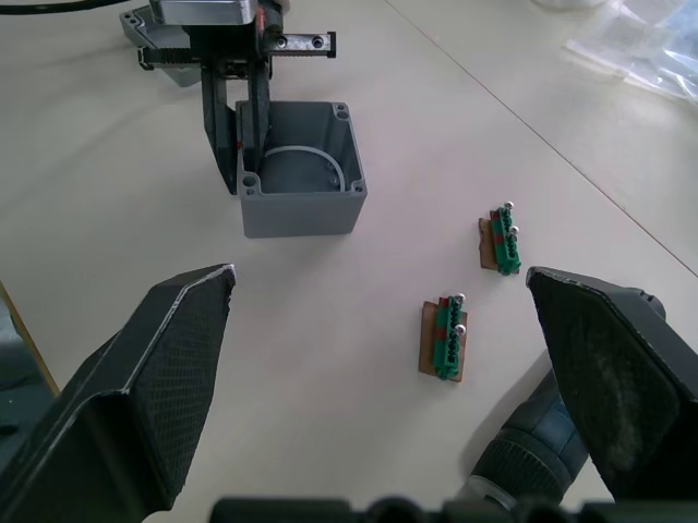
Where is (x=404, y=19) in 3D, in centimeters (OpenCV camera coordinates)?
(5.4, -23.5, 41.5)

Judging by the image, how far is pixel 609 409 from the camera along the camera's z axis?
0.07 metres

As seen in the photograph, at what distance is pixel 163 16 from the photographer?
0.19m

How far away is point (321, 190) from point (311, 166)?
2.0 centimetres

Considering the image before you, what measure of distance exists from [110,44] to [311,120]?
0.18 m

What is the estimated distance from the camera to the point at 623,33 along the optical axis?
1.541 ft

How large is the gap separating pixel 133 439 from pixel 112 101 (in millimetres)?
307

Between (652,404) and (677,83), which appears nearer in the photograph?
(652,404)

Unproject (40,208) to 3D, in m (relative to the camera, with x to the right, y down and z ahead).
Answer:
(-0.183, -0.030, 0.251)

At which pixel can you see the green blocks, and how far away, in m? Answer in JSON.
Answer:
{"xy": [444, 339], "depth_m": 0.242}

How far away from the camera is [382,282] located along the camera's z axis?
26.5cm

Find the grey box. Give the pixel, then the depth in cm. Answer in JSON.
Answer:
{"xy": [300, 170], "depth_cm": 27.9}

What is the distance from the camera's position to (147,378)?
0.06 metres

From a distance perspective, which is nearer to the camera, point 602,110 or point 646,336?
point 646,336

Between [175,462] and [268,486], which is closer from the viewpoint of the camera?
[175,462]

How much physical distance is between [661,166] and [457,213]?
0.21 meters

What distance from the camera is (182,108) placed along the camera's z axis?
306 mm

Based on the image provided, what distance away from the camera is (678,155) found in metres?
0.38

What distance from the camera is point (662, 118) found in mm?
405
